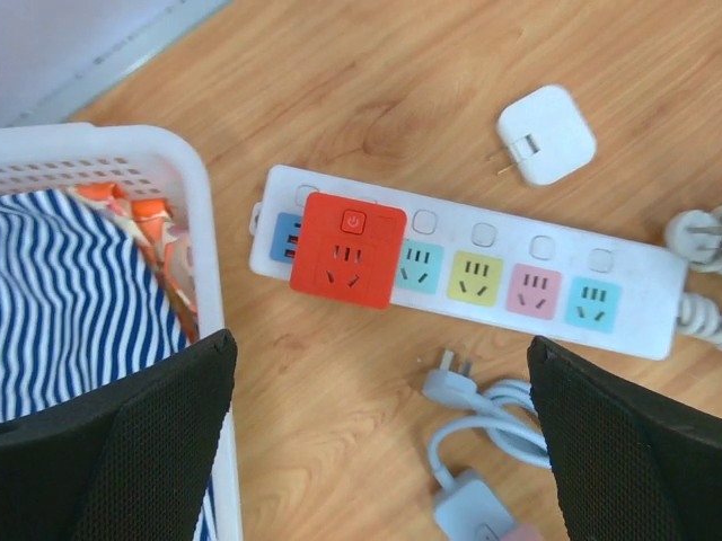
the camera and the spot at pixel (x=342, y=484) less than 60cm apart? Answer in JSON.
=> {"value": true}
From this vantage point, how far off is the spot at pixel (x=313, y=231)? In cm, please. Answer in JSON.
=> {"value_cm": 28.2}
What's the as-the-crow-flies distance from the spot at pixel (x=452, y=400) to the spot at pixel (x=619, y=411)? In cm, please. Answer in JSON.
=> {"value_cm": 26.5}
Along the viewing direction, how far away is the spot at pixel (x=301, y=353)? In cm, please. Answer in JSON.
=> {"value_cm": 37.0}
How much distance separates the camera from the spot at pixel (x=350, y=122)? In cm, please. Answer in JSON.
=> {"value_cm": 37.2}
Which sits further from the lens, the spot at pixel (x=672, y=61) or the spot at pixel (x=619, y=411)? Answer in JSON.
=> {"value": "spot at pixel (x=672, y=61)"}
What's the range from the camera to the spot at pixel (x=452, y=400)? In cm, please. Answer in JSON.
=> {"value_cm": 34.0}
